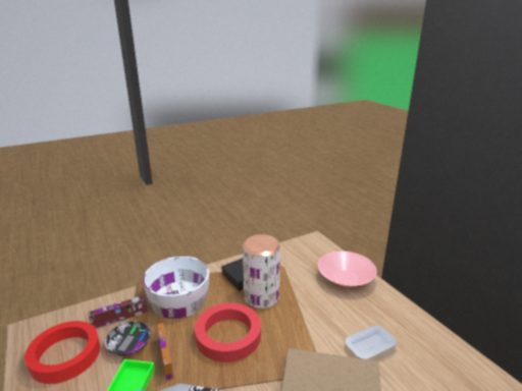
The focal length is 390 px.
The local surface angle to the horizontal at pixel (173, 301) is 86°.
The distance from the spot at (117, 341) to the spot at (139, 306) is 70mm.
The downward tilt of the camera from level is 25°.
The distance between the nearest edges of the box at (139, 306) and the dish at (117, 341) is 24mm.
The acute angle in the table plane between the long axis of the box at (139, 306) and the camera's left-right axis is 27°.
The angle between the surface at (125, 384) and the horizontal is 0°.
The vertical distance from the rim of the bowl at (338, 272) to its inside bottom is 26mm.
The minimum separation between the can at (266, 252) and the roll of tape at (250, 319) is 23mm.
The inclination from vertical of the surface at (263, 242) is 90°.
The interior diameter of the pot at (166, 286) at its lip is 112mm.
